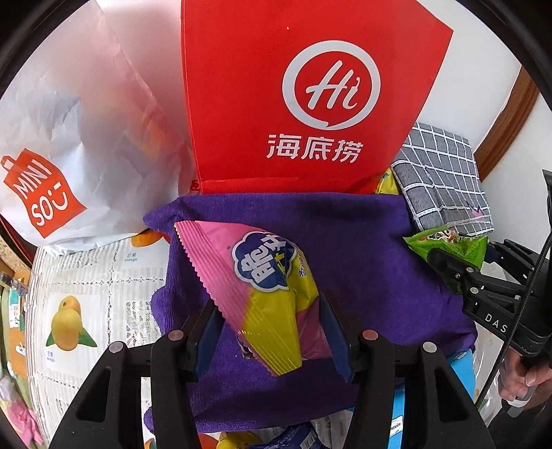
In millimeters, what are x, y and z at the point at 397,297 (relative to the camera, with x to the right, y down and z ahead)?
(142, 65, 204)

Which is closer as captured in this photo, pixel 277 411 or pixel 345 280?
pixel 277 411

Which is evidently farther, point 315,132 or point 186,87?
point 315,132

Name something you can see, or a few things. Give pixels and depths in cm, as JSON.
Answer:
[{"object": "pink-and-yellow snack bag", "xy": [265, 286], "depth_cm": 9.6}, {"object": "purple towel", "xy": [362, 241], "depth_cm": 23.4}]

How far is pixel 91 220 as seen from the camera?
14.1 cm

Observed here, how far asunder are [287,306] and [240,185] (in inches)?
5.83

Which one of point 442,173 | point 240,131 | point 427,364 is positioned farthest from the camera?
point 442,173

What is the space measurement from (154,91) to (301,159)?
19.6 cm

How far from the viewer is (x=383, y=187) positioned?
0.850 ft

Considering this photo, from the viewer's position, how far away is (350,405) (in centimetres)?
11.4

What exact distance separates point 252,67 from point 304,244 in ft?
0.569

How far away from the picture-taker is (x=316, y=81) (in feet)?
0.402

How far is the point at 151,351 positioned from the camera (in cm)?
6.1

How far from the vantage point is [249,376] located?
14.8 cm

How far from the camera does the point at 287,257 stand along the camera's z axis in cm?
10.9

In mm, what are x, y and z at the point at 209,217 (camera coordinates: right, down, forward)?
(-63, -23, 207)

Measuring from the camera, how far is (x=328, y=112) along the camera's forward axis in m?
0.148

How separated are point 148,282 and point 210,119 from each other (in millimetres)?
160
